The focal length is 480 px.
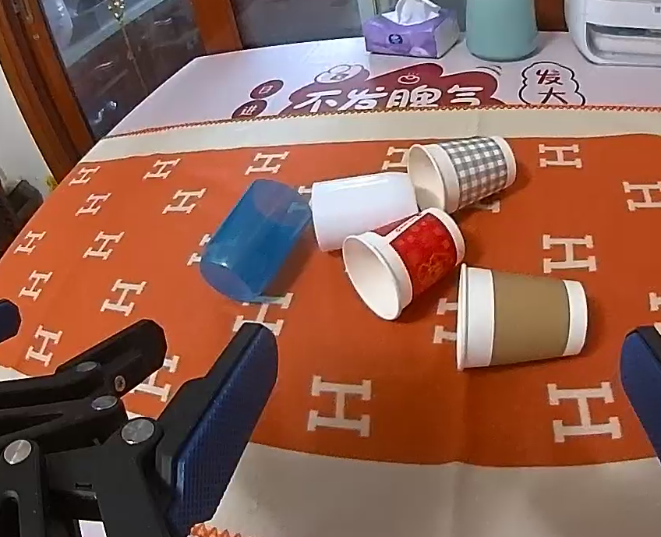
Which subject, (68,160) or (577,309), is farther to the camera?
(68,160)

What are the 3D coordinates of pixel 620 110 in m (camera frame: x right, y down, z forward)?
(0.367, -0.201, 0.507)

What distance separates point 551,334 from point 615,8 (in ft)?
1.743

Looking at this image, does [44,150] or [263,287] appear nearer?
[263,287]

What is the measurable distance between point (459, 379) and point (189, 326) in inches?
9.91

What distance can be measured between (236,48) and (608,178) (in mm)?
836

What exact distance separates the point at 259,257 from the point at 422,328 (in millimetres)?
154

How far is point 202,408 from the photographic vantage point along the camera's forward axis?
0.094 meters

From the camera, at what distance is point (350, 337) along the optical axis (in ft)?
1.281

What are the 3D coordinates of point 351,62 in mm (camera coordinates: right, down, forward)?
(25, -349, 768)

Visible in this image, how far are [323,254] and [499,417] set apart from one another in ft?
0.749

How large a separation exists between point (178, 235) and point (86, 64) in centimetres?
102.1

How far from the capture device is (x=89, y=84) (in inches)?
48.83

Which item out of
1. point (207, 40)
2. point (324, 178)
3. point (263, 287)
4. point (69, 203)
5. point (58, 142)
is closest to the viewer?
point (263, 287)

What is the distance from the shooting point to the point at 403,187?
42.1 centimetres

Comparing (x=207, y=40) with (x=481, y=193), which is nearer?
(x=481, y=193)

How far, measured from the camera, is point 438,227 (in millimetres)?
372

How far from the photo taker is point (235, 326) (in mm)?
428

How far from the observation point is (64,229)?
2.042 feet

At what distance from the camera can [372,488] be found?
0.300m

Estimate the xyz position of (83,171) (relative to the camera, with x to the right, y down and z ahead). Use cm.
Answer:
(-43.0, -14.4, 72.9)

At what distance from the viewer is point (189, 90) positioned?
849 mm

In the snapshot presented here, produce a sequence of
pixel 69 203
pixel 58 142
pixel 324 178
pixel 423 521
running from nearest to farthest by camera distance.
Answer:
pixel 423 521
pixel 324 178
pixel 69 203
pixel 58 142
